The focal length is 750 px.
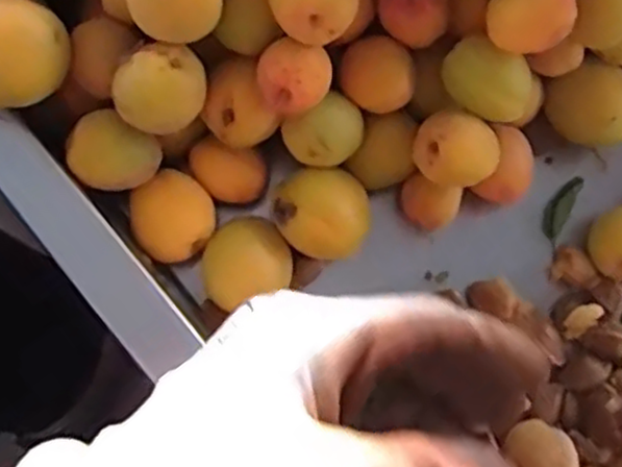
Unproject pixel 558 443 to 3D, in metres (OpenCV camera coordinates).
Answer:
(0.107, 0.087, 0.341)

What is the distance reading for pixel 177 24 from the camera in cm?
29.1

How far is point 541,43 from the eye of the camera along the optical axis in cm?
30.6

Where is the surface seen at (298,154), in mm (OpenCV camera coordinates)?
(-5, -36, 331)

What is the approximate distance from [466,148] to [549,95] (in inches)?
2.68

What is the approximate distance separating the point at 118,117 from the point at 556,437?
23.5 centimetres

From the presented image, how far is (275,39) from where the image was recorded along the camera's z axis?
0.306 metres

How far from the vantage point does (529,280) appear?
1.272 feet

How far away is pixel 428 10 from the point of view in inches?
12.35

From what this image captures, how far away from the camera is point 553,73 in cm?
34.9

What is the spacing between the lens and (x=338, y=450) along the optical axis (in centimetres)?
22.1

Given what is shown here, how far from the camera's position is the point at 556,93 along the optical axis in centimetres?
35.9

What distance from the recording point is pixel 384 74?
326mm

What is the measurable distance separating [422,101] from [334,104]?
5.1 centimetres

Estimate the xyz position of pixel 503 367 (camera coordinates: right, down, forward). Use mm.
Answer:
(66, 43, 266)

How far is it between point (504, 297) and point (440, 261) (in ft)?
0.125

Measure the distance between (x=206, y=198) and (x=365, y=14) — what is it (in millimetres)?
111
